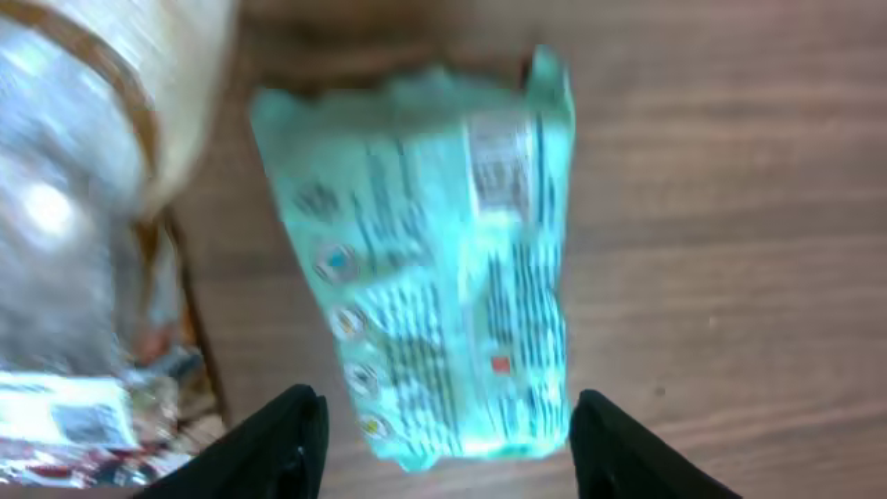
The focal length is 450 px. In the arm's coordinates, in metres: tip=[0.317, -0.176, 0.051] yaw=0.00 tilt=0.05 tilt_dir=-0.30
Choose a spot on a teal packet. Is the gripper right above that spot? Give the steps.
Teal packet: at (430, 269)
Going straight down, the gripper lands at: (437, 327)
Gap right in the picture ≈ -0.002 m
Gap up in the picture ≈ 0.017 m
Picture right, in the arm's axes = (cos(yaw), sin(yaw)) = (cos(0.00), sin(0.00)) = (1.000, 0.000)
Picture up, in the arm's axes = (-sin(yaw), cos(yaw)) = (0.000, 1.000)
Move = gap right × picture right + gap up × picture up = -0.002 × (1.000, 0.000) + 0.017 × (0.000, 1.000) = (-0.002, 0.017) m
Target = tip + move = (0.317, -0.176) + (-0.002, 0.017) = (0.315, -0.159) m
Distance to move = √((-0.002)² + 0.017²) = 0.017 m
Lined up (within 0.02 m)? 0.017 < 0.02, so yes
